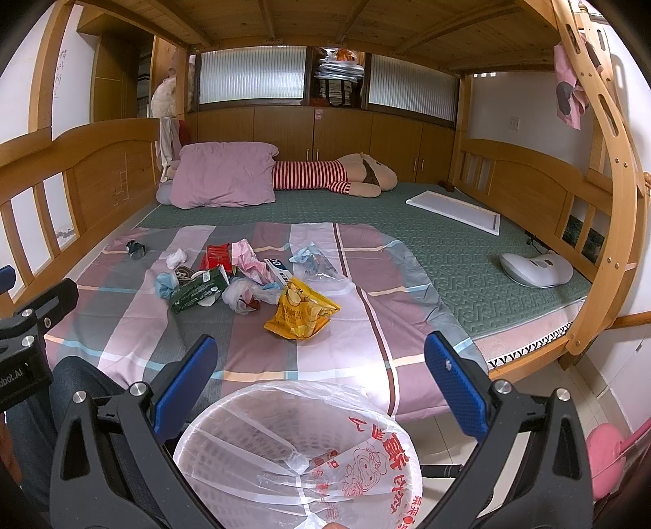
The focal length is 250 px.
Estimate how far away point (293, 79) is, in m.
1.302
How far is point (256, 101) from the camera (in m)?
1.341
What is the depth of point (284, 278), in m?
0.545
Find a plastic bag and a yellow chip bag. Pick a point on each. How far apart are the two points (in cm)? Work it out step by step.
Plastic bag: pixel (288, 454), depth ≈ 35.4 cm
Yellow chip bag: pixel (304, 313), depth ≈ 43.4 cm
Difference across the image ≈ 26.0 cm
Depth difference = 43.4 - 35.4 = 8.0 cm
Distance = √(difference across the image² + depth difference²) = √(26.0² + 8.0²) = 27.2 cm
